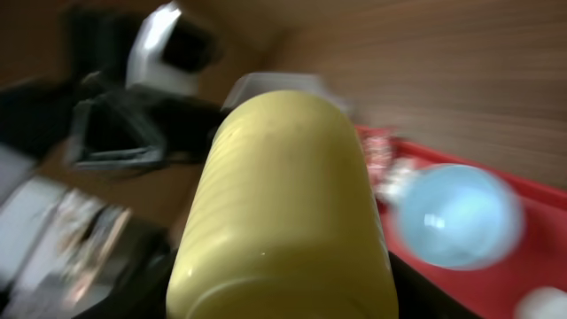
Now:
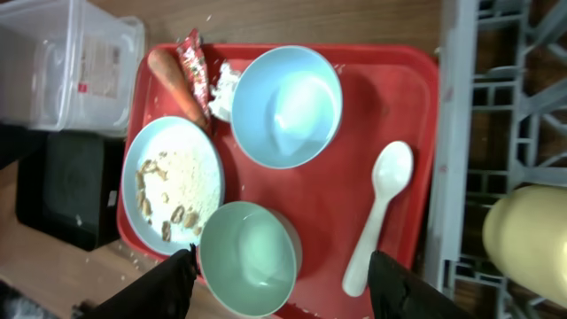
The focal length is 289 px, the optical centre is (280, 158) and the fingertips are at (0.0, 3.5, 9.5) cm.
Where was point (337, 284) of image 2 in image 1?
out of view
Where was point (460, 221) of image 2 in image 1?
out of view
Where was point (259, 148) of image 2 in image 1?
[411, 235]
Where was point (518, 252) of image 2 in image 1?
out of view
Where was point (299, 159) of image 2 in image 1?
[445, 261]
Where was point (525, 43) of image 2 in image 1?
out of view
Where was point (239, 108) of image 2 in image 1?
[407, 198]
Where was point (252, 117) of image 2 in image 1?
[416, 209]
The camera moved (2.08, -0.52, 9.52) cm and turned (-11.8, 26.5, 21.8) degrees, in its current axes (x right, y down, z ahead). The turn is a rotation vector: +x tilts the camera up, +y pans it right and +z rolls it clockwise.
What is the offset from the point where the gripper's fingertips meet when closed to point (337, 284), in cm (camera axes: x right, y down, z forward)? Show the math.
In image 1: out of view, so can't triangulate
Depth by eye ≈ 29.6 cm
Right of the camera ≈ 5.9 cm
Down from the camera ≈ 13.1 cm
Offset = (right, down, depth) - fingertips = (5.9, 13.1, 29.6) - (0.0, 3.5, 9.5) = (5.9, 9.6, 20.1) cm
Between the fingers? no
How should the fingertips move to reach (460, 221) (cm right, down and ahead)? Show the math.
In image 1: out of view, so can't triangulate
Depth by eye ≈ 16.7 cm
Right of the camera = (x - centre x) · depth / focal length = (460 - 280) · 16.7 / 289 = 10.4 cm
Down from the camera = (y - centre y) · depth / focal length = (221 - 158) · 16.7 / 289 = 3.6 cm
Offset = (right, down, depth) - fingertips = (10.4, 3.6, 16.7) - (0.0, 3.5, 9.5) = (10.4, 0.1, 7.2) cm
Between the fingers? no
